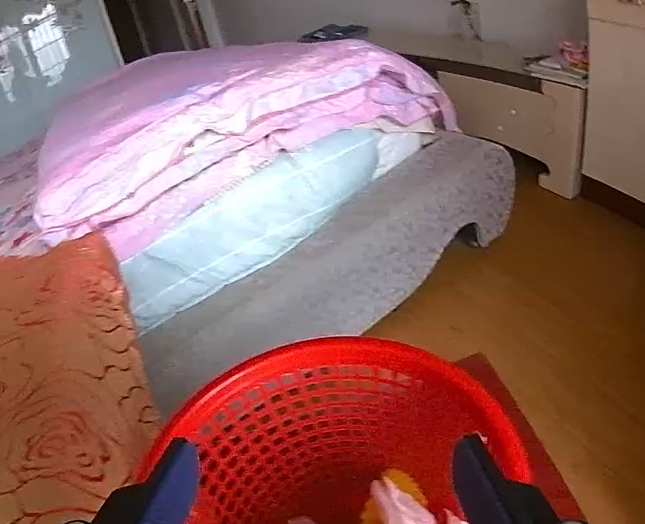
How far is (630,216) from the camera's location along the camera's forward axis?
1165 millimetres

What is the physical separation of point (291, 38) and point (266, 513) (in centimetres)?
331.2

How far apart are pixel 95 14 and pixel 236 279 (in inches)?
130.46

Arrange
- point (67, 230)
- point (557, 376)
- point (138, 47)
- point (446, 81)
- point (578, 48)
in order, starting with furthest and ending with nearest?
1. point (138, 47)
2. point (446, 81)
3. point (578, 48)
4. point (557, 376)
5. point (67, 230)

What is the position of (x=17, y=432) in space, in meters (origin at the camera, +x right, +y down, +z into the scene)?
(-0.173, 0.088, 0.197)

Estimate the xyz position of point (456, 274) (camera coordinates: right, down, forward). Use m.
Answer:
(0.340, 0.027, 1.112)

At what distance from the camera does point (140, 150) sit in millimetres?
724

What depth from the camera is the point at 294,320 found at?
2.835ft

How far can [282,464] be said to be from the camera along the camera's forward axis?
30.5 centimetres

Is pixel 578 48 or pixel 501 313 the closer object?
pixel 501 313

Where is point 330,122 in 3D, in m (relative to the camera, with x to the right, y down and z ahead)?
(0.015, -0.287, 0.891)

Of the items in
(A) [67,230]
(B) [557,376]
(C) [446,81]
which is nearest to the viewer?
(A) [67,230]

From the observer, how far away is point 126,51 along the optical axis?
3299 millimetres

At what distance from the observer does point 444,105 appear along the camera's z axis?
107.7cm

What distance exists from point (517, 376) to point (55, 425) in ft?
2.787

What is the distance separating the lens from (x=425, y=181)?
96.6cm

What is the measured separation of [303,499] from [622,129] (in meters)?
1.294

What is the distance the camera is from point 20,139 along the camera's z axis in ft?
9.620

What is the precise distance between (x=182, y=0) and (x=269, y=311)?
364.9 centimetres

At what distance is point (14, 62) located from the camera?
265.9 centimetres

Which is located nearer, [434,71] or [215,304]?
[215,304]

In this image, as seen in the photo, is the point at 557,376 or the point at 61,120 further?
the point at 61,120

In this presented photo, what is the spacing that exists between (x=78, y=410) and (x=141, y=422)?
0.077 metres
